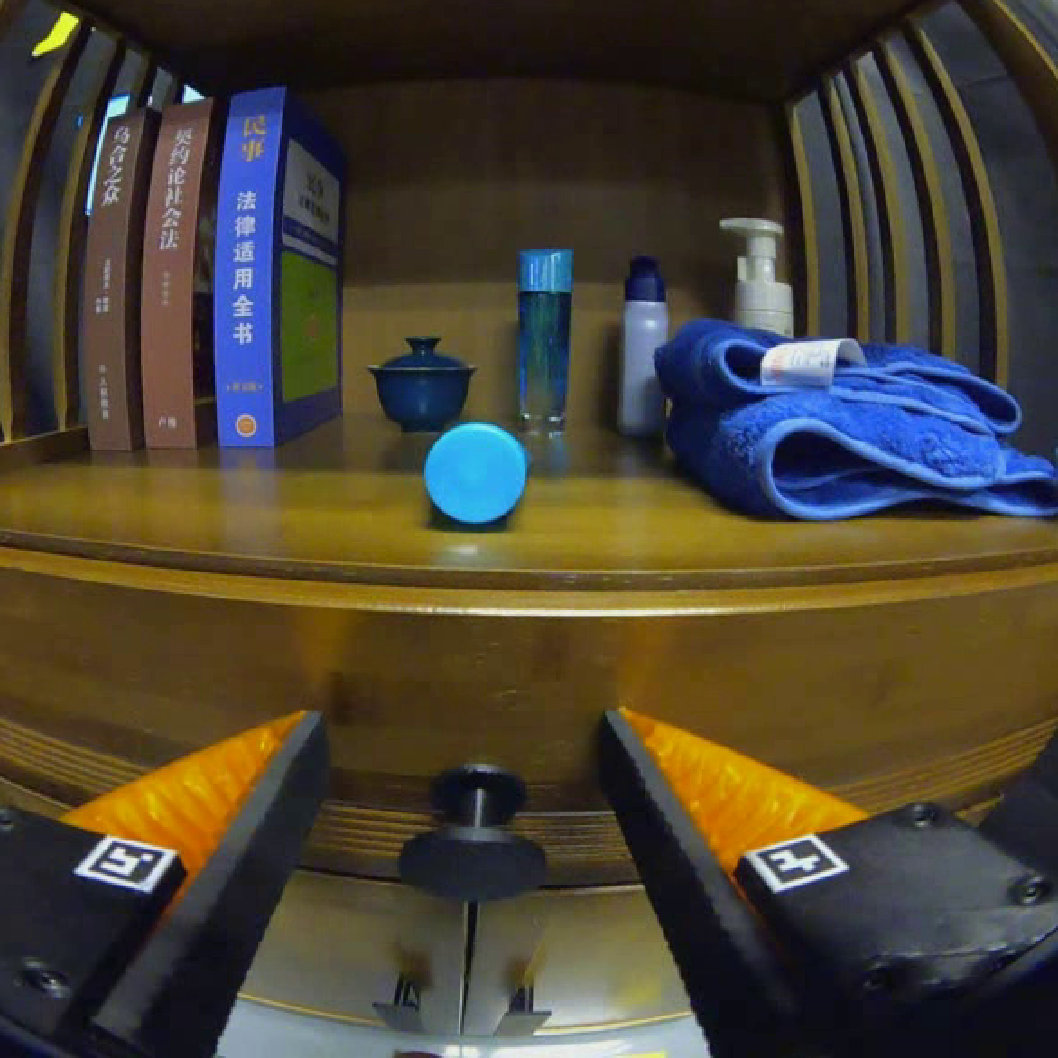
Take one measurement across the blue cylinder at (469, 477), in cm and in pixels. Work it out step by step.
Physical size: about 3.2 cm
Edge pixels: (423, 477), (526, 477)
Apparent size = 526 - 423 = 103 px
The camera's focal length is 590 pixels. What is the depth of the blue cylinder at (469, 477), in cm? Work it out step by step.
Depth = focal length * physical size / apparent size = 590 * 3.2 / 103 = 18.3 cm
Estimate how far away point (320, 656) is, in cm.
13.7
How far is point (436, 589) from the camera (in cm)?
14.4
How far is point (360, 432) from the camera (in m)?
0.395
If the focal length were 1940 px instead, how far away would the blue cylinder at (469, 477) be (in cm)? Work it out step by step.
Depth = focal length * physical size / apparent size = 1940 * 3.2 / 103 = 60.3 cm
